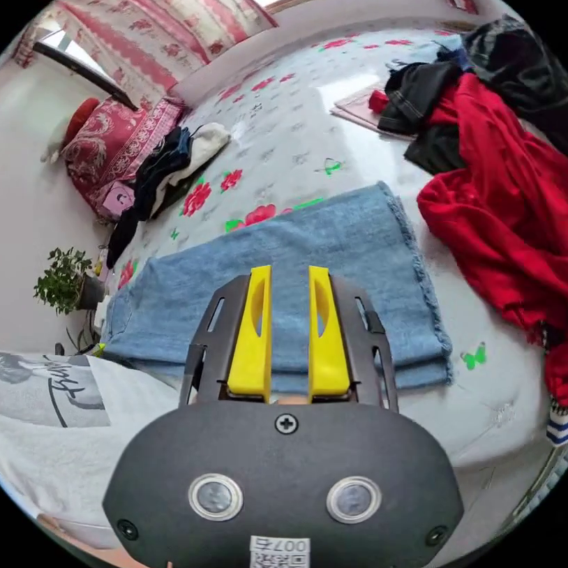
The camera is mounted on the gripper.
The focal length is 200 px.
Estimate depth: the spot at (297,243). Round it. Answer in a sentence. The distance between the lens and the spot at (297,243) is 0.34 m.
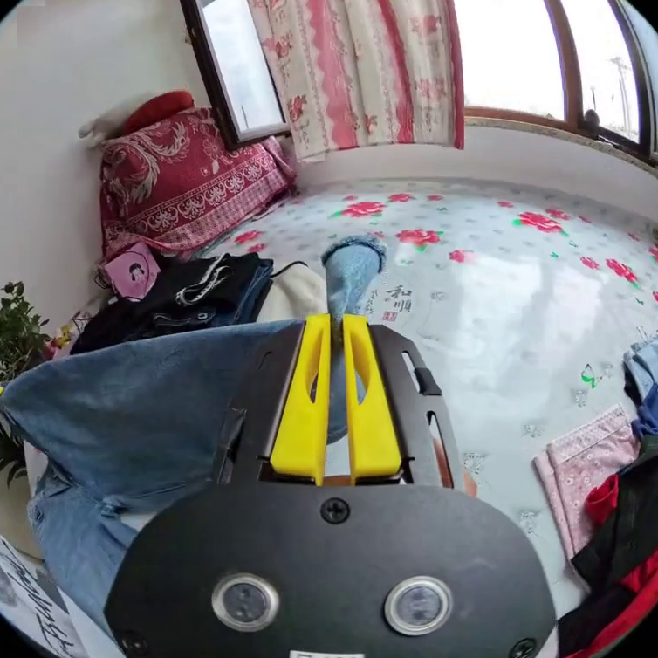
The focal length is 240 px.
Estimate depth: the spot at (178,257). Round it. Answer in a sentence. The distance between the lens and the spot at (178,257) is 0.97 m.
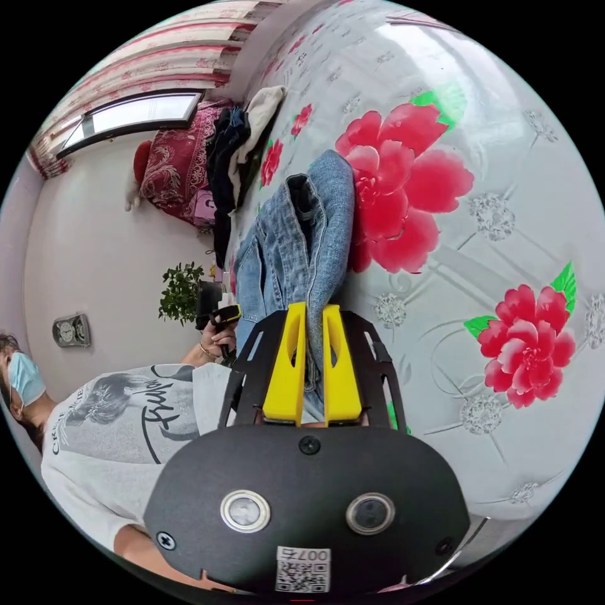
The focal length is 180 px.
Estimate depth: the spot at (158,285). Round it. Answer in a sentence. The distance between the lens and the spot at (158,285) is 1.24 m.
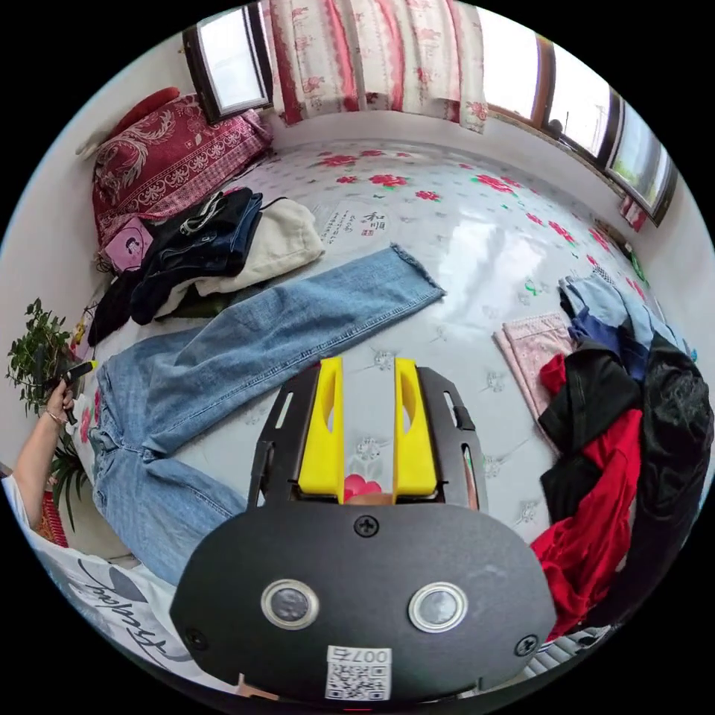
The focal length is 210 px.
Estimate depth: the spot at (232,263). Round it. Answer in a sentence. The distance between the lens and the spot at (232,263) is 0.35 m.
